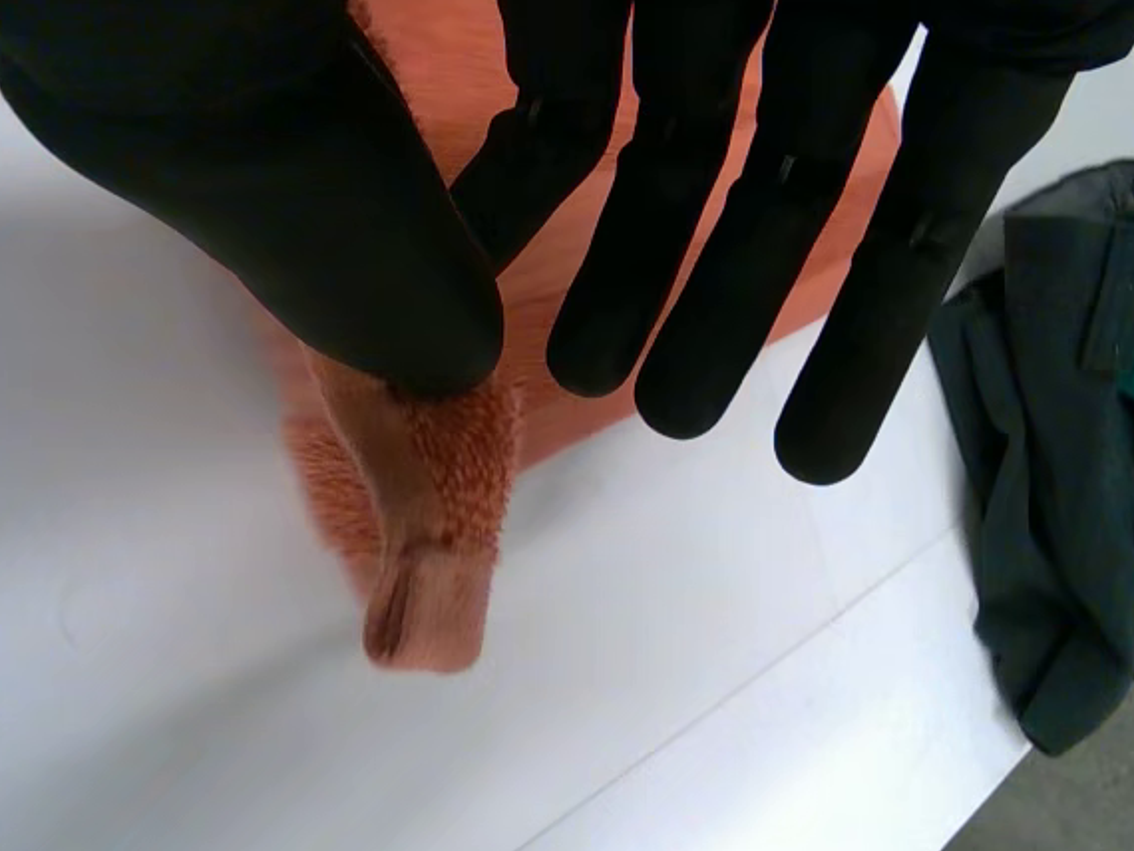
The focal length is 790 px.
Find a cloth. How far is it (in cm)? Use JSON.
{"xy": [1035, 344], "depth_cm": 30.3}
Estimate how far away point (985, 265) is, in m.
0.367
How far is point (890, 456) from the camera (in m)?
0.328
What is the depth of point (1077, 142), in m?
0.422
